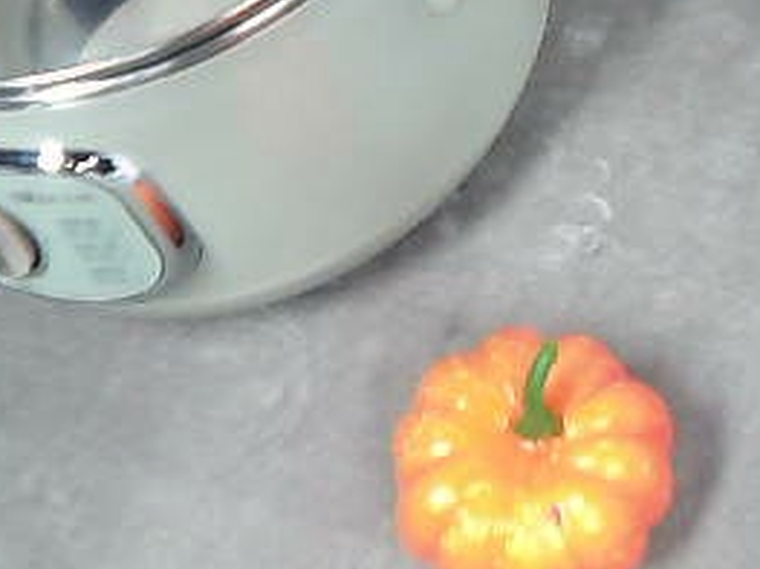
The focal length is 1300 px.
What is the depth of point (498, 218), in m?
0.455
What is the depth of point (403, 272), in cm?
45.6
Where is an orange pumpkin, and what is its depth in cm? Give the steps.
Location: (533, 449)
Edge pixels: (397, 469), (668, 469)
Apparent size = 668 − 397 = 271 px
Actual size ≈ 7.7 cm
Depth = focal length × actual size ÷ apparent size = 1300 × 7.7 ÷ 271 = 36.9 cm
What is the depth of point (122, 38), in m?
0.505
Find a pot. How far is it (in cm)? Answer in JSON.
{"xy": [166, 47], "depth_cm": 33.4}
